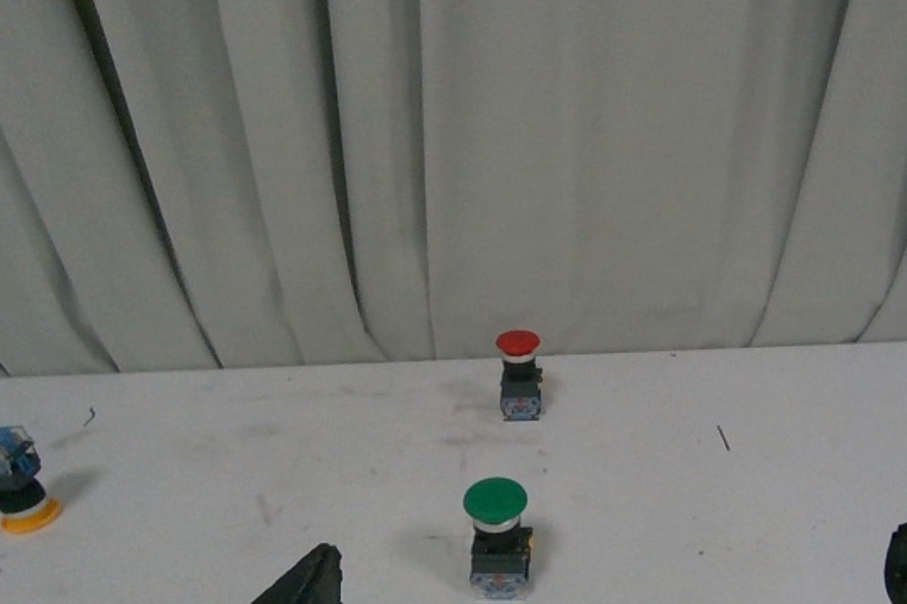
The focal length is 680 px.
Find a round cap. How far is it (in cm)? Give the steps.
Pixel: (494, 501)
Edge pixels: (467, 510), (525, 491)
Apparent size = sqrt((525 - 467)^2 + (510 - 491)^2) = 61 px
Actual size ≈ 3.7 cm
Depth = focal length * actual size / apparent size = 680 * 3.7 / 61 = 41.2 cm
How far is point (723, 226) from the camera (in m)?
0.626
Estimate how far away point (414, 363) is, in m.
0.712
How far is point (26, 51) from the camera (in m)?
0.526
